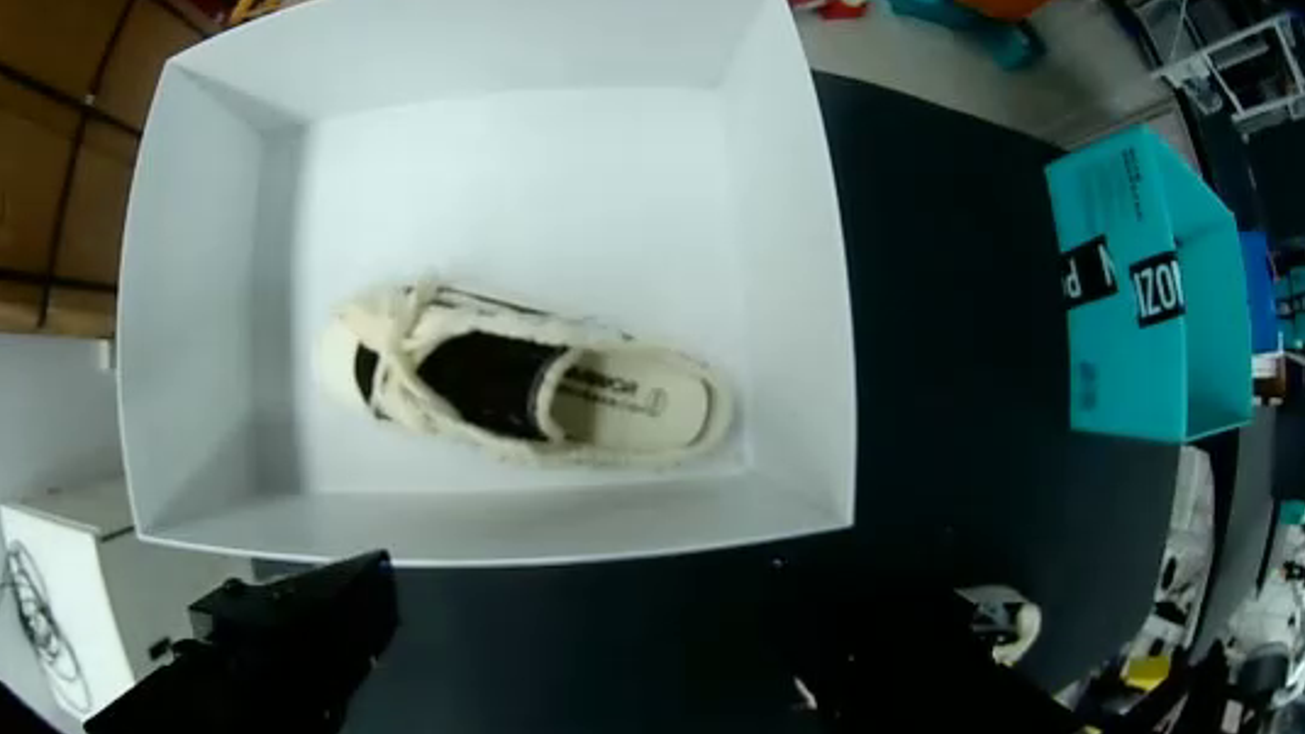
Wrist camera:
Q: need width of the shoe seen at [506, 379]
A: approx. 8.0 centimetres
